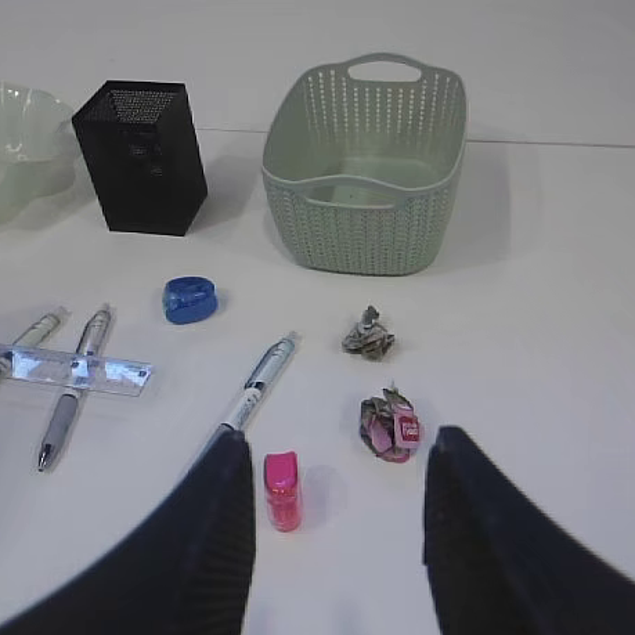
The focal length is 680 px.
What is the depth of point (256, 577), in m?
0.37
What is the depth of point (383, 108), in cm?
65.2
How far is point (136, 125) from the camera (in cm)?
53.5
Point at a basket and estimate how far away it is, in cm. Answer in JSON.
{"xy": [361, 162], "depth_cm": 67.8}
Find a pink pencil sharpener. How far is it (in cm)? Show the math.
Location: (281, 469)
Edge pixels: (278, 454), (287, 529)
Size in pixels = √((287 - 278)² + (529 - 454)²) = 76 px
Actual size ≈ 4.3 cm
Depth = focal length × actual size / size in pixels = 680 × 4.3 / 76 = 38.5 cm
